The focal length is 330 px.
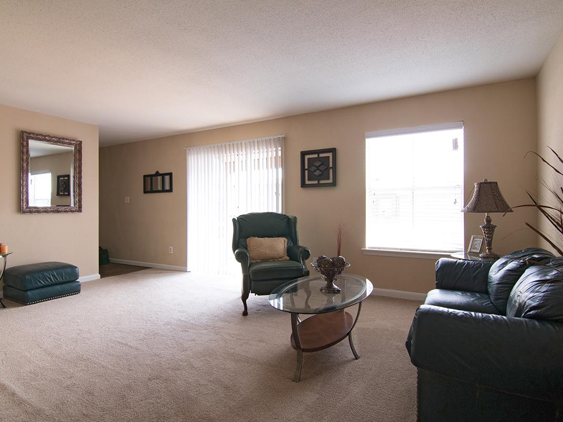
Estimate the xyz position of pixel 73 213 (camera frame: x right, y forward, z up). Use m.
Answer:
(-3.21, 5.03, -0.04)

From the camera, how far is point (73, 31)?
2.49 m

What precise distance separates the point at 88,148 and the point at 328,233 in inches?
159

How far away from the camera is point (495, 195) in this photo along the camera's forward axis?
119 inches

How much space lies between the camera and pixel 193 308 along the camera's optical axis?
372 centimetres

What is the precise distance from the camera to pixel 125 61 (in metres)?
3.01

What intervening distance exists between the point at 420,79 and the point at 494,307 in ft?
8.01

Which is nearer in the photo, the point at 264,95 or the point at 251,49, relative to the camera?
the point at 251,49

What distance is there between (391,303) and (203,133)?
411 cm

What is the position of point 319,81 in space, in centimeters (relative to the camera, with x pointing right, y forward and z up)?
(41, 353, 140)

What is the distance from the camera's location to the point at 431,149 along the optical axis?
399 cm

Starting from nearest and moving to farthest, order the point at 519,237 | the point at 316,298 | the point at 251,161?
the point at 316,298 → the point at 519,237 → the point at 251,161

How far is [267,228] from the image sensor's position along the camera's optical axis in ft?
14.1

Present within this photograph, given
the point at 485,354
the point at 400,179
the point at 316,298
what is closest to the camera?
the point at 485,354

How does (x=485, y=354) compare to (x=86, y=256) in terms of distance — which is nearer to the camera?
(x=485, y=354)

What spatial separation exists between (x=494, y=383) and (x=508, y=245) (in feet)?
9.09

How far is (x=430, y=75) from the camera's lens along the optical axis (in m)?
3.40

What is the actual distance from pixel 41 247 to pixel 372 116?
4.94 m

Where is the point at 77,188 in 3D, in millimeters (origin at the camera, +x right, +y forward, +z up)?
(-3140, 5034, 346)

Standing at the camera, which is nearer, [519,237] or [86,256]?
[519,237]

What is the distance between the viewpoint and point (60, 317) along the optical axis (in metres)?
3.42

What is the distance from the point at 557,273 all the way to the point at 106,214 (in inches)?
299

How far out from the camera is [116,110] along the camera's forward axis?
454 cm
